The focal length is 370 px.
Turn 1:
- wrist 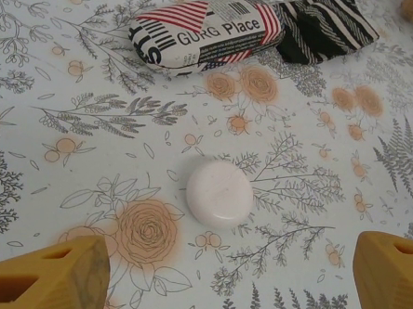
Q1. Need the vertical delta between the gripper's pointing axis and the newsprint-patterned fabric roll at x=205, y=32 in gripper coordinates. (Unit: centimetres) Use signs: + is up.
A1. +0.5

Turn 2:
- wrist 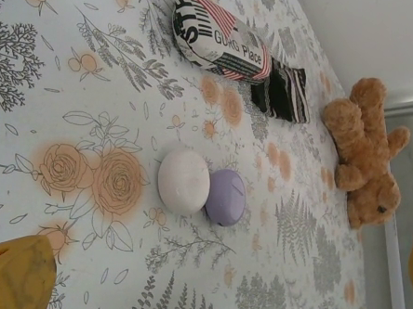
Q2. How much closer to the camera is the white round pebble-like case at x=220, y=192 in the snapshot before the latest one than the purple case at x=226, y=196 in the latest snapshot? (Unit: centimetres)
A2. 5.6

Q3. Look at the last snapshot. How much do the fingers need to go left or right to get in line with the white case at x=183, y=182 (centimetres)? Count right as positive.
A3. -3.2

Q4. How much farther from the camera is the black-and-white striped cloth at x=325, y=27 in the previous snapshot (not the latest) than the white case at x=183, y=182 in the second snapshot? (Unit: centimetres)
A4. 16.1

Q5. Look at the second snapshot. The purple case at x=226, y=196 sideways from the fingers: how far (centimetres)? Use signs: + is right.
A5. -0.2

